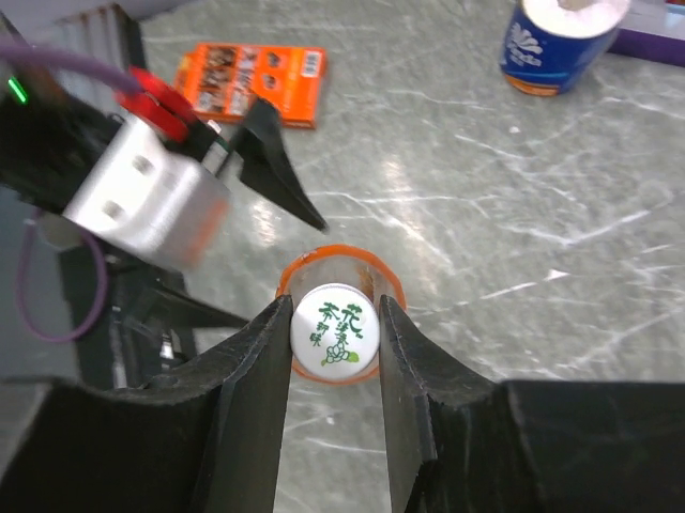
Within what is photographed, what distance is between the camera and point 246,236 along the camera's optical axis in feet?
1.693

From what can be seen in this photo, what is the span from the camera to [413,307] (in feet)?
1.557

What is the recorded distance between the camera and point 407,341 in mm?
98

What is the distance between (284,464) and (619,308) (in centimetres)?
40.0

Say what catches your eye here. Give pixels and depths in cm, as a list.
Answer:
- white cap [333,333]: 13.4 cm

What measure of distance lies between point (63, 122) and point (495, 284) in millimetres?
413

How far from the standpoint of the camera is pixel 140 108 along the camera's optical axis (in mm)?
143

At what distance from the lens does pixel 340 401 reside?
0.464 metres

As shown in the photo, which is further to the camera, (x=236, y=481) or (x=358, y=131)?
(x=358, y=131)

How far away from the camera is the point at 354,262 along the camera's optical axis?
0.182 metres

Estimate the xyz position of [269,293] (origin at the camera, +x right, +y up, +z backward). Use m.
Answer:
(-0.096, -0.047, -0.499)

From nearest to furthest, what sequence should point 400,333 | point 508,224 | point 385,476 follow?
point 400,333 → point 385,476 → point 508,224

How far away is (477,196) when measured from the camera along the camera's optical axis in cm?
48.9

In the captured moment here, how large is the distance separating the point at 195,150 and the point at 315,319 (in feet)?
0.277

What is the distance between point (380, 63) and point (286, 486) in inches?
20.36

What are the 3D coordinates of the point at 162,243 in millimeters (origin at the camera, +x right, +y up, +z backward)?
(-69, 4, -153)

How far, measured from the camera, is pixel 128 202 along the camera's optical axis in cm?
15.2

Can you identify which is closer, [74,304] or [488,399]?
[488,399]
